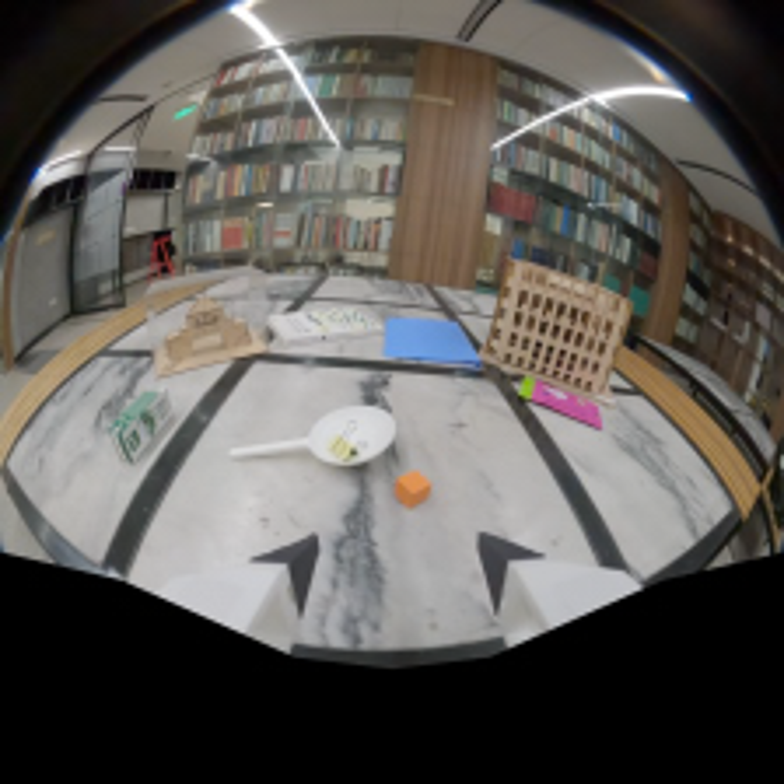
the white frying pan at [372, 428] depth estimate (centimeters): 41.6
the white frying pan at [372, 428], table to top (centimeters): 3.7
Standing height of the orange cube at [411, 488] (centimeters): 2.8
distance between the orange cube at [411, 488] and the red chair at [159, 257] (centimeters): 540.6
